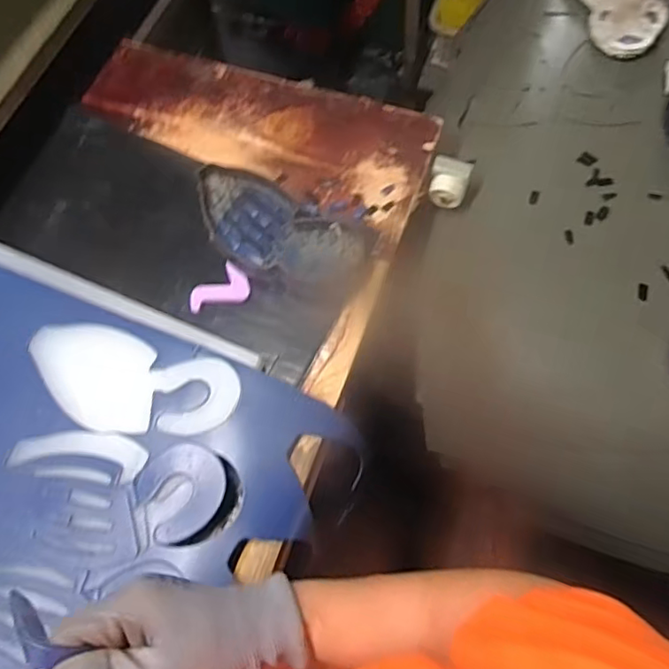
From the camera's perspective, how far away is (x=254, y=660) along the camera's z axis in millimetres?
317

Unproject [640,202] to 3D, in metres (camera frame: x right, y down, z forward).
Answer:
(0.396, -0.172, 0.742)

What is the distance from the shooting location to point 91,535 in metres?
0.516

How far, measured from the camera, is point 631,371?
666mm

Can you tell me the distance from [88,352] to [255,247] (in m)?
0.207

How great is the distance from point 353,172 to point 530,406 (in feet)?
1.178

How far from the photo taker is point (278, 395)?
572mm

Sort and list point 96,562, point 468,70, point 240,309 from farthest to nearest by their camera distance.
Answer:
point 468,70
point 240,309
point 96,562

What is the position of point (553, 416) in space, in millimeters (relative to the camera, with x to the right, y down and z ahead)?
(262, 98, 684)

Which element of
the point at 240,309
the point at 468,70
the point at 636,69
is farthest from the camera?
the point at 468,70

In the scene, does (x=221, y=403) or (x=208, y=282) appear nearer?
(x=221, y=403)

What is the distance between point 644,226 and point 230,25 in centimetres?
81.0

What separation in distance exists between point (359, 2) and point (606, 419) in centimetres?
157.8

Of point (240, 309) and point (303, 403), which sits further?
point (240, 309)

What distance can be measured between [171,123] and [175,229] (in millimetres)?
187

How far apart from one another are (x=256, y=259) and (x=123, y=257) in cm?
16.1

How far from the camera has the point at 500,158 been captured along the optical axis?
795mm

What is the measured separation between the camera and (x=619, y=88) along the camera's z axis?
0.817m

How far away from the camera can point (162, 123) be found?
0.756 metres

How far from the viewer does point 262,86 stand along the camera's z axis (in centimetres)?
76.4

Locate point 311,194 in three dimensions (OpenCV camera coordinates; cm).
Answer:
(-2.9, -17.1, 69.6)

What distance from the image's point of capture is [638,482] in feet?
2.145

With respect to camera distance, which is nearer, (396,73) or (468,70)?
(468,70)
